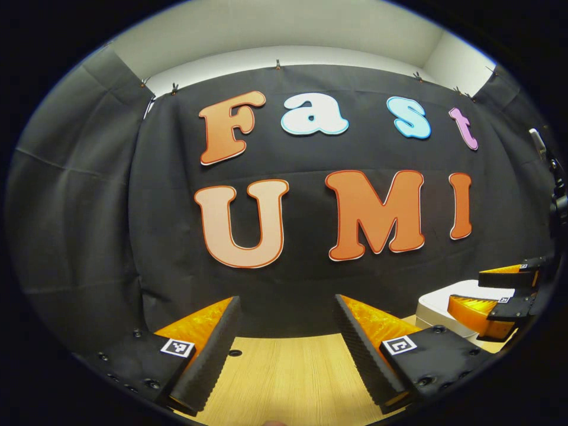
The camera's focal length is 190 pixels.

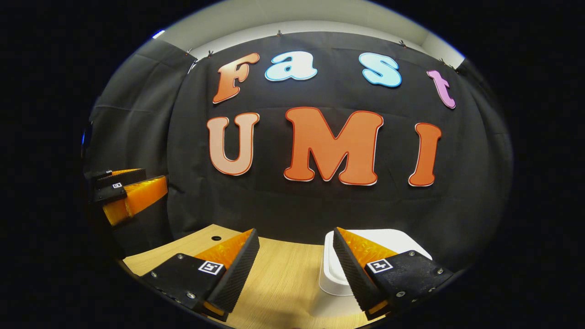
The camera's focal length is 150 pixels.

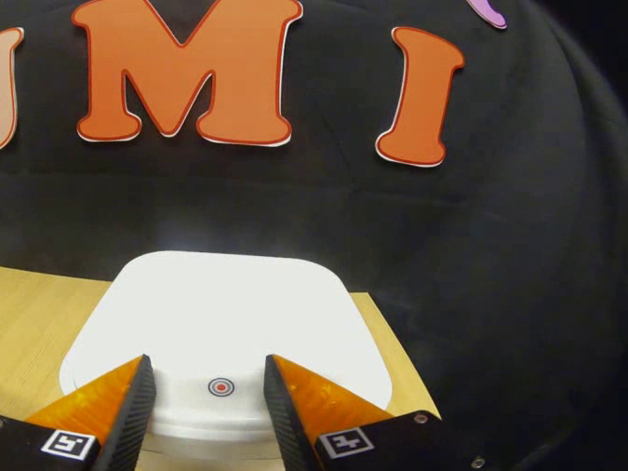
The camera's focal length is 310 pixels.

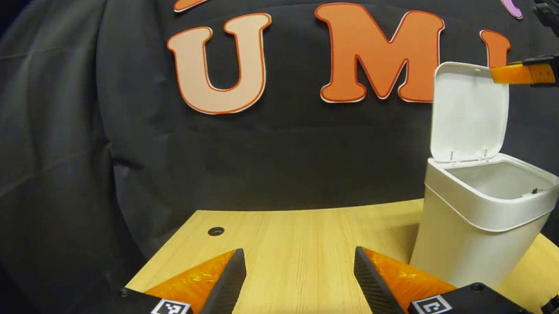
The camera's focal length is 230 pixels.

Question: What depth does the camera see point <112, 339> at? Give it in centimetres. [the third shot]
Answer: 15.1

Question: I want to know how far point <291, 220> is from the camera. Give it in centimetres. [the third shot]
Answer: 55.6

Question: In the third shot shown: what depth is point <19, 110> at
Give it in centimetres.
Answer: 28.6

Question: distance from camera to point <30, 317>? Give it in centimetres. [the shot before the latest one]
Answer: 38.7

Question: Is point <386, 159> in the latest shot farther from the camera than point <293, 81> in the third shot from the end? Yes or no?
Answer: yes

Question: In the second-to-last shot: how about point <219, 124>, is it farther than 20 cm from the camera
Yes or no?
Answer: yes

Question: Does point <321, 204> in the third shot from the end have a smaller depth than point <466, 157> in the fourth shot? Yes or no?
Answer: no

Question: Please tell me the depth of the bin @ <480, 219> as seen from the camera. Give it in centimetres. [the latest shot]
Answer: 17.4

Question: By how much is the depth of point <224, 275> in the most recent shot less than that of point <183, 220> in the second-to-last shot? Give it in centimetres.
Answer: 40.8

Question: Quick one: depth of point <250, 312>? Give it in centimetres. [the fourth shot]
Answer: 34.0

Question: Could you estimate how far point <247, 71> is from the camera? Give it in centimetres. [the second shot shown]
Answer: 51.9

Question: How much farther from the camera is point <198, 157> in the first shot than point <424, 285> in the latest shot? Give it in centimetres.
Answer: 51.2

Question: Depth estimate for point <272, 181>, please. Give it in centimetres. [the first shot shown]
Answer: 56.0

